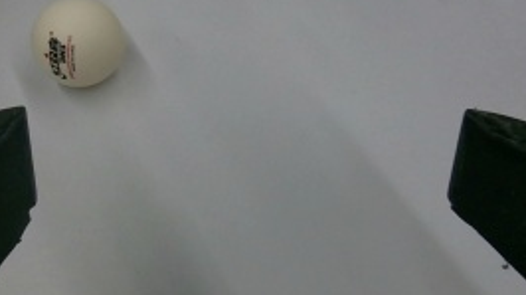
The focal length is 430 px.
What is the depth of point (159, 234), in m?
0.17
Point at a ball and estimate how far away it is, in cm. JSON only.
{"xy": [76, 42], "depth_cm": 17.2}
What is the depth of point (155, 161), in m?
0.18
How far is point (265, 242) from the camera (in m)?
0.17
